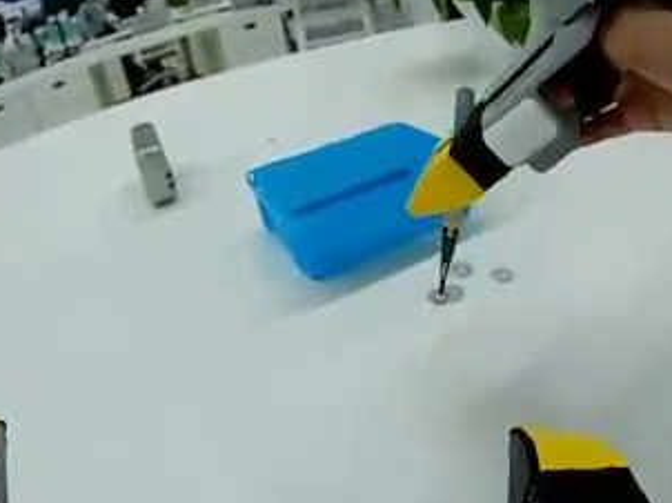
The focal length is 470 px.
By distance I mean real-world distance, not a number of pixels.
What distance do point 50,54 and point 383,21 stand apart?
3975mm

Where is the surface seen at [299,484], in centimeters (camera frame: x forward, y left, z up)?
(21.5, 1.4, -11.7)

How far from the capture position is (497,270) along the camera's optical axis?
0.329m

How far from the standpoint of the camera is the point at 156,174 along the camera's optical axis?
1.545 ft

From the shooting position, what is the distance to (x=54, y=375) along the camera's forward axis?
287 millimetres

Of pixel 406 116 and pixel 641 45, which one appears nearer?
pixel 641 45

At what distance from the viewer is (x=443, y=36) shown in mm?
1055

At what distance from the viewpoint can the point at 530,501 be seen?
79 millimetres

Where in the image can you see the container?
(359, 201)

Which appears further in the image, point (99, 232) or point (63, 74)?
point (63, 74)

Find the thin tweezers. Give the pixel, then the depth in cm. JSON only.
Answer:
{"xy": [446, 248], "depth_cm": 26.2}

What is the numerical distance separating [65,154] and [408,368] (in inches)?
29.20

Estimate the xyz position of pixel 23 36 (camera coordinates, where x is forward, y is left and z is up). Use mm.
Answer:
(4123, 3570, 2454)

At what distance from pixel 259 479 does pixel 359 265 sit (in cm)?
18.4

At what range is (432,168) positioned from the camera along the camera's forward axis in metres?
0.218

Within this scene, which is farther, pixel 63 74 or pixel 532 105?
pixel 63 74

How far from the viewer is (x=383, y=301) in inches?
12.62

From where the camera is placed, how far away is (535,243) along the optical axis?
34.6 centimetres

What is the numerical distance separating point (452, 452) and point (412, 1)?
9.854 ft
